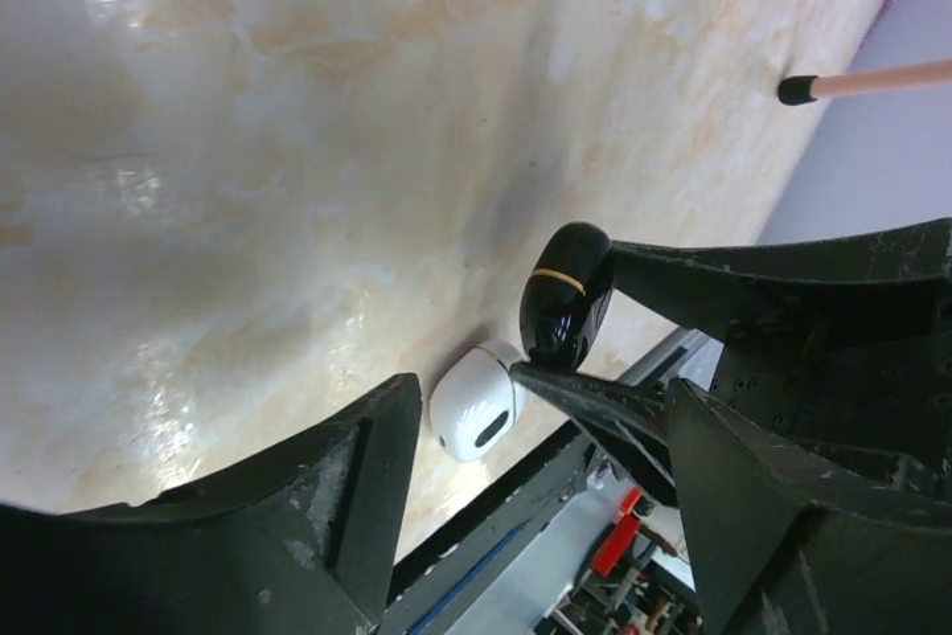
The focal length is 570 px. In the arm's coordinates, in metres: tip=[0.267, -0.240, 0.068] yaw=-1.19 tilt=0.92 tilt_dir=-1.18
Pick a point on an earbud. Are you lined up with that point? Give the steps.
Earbud: at (565, 298)
Where the gripper would land, going straight down: (391, 297)
Gap right in the image ≈ 0.034 m
Gap up in the image ≈ -0.002 m
Image right, in the arm's axes = (cos(yaw), sin(yaw)) = (cos(-1.19), sin(-1.19)) = (0.372, -0.928)
Image up, in the arm's axes = (-sin(yaw), cos(yaw)) = (0.928, 0.372)
Move = gap right · image right + gap up · image up = 0.034 · (0.372, -0.928) + (-0.002) · (0.928, 0.372) = (0.011, -0.032) m
New position = tip + move = (0.267, -0.240) + (0.011, -0.032) = (0.278, -0.272) m
Length of the move = √(0.011² + (-0.032)²) = 0.034 m
Lined up (within 0.02 m)? 0.034 ≥ 0.02, so no
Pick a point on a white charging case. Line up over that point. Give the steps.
White charging case: at (476, 404)
Where the gripper would land, going straight down: (391, 297)
Gap right in the image ≈ 0.012 m
Gap up in the image ≈ -0.056 m
Image right, in the arm's axes = (cos(yaw), sin(yaw)) = (cos(-1.19), sin(-1.19)) = (0.372, -0.928)
Image up, in the arm's axes = (-sin(yaw), cos(yaw)) = (0.928, 0.372)
Move = gap right · image right + gap up · image up = 0.012 · (0.372, -0.928) + (-0.056) · (0.928, 0.372) = (-0.048, -0.032) m
New position = tip + move = (0.267, -0.240) + (-0.048, -0.032) = (0.219, -0.272) m
Length of the move = √((-0.048)² + (-0.032)²) = 0.058 m
Lined up before the move (within 0.02 m)? 0.058 ≥ 0.02, so no
